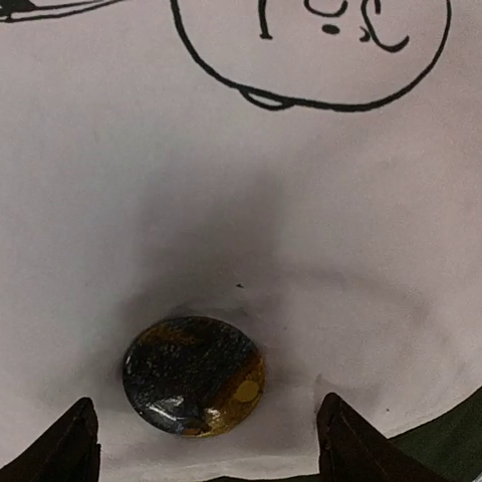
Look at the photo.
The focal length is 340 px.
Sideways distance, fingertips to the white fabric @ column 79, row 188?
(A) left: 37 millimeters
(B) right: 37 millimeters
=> (A) left: 37 millimeters
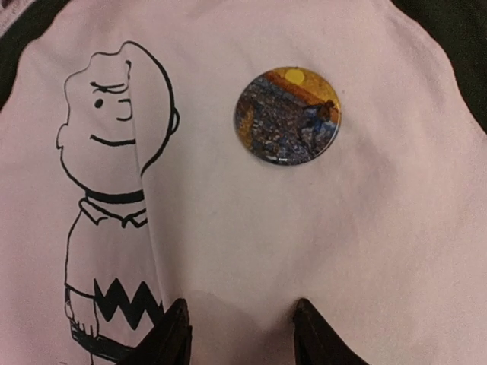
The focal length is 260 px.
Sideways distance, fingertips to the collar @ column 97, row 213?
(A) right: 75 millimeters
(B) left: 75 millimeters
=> (B) left: 75 millimeters
